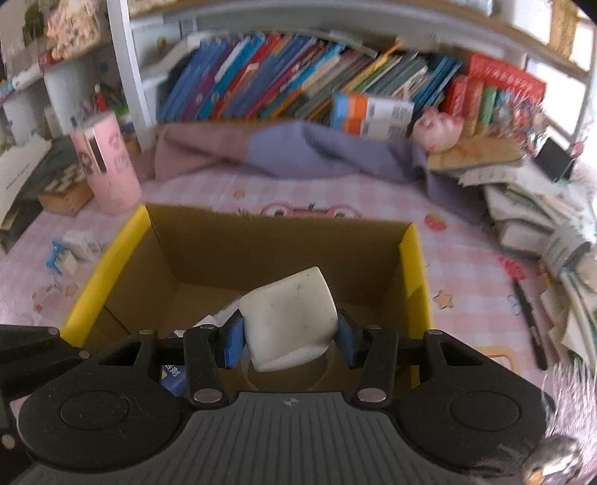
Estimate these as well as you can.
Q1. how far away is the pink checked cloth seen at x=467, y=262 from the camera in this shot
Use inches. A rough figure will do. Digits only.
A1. 13

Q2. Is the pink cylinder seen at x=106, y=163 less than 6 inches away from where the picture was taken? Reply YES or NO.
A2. NO

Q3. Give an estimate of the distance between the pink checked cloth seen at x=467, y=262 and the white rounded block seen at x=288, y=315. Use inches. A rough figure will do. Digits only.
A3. 13

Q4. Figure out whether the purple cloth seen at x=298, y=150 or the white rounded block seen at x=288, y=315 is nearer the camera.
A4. white rounded block

